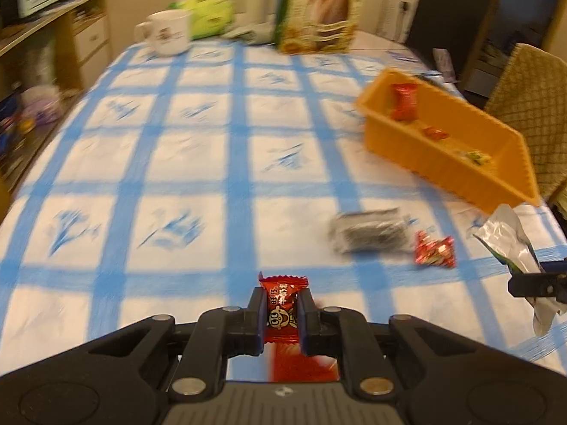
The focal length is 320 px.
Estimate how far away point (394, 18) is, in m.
1.038
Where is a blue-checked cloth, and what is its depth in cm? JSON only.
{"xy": [199, 170], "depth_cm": 35.0}
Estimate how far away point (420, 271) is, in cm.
29.9
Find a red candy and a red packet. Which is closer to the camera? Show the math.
Red candy: at (431, 252), depth ≈ 29.8 cm
Red packet: at (281, 325), depth ≈ 13.4 cm
Compare the depths: 13.4 < 29.8
Answer: red packet
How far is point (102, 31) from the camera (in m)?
1.066
